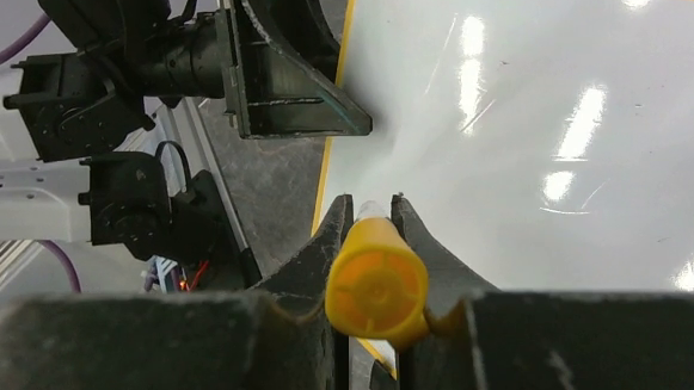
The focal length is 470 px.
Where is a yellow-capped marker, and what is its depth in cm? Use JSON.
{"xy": [375, 299], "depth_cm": 6.9}
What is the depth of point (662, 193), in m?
0.190
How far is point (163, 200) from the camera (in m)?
0.440
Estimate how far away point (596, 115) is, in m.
0.203
